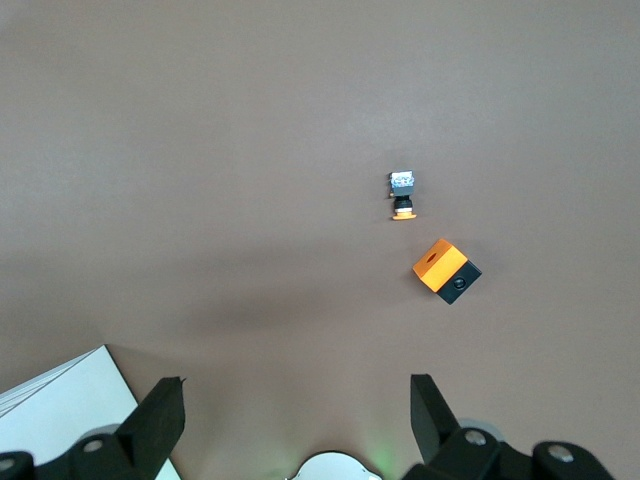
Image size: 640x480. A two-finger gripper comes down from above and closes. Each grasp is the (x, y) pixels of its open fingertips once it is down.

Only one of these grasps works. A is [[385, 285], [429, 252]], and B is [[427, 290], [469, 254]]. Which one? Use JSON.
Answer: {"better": "B", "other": "finger_hits_object"}

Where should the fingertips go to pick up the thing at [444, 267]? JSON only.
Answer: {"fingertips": [[426, 289], [468, 253]]}

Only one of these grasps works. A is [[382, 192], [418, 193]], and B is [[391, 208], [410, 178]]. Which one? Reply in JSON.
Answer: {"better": "A", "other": "finger_hits_object"}

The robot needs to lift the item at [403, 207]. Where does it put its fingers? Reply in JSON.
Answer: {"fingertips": [[385, 195], [416, 194]]}

